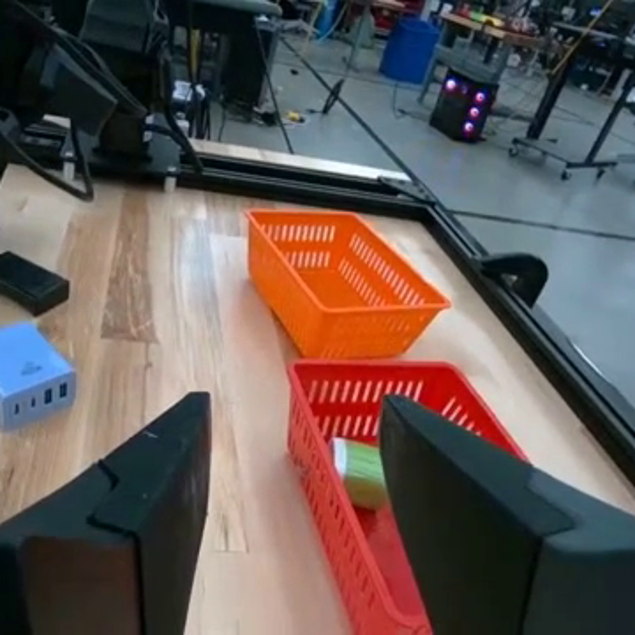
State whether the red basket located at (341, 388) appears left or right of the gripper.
right
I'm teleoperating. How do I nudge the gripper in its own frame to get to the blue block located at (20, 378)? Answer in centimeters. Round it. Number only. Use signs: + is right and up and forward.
[-13, -9, 19]
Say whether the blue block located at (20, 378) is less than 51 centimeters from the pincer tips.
Yes.
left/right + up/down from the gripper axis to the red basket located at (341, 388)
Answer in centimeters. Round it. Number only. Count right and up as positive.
[5, -10]
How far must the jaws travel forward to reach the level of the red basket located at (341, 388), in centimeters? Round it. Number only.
21
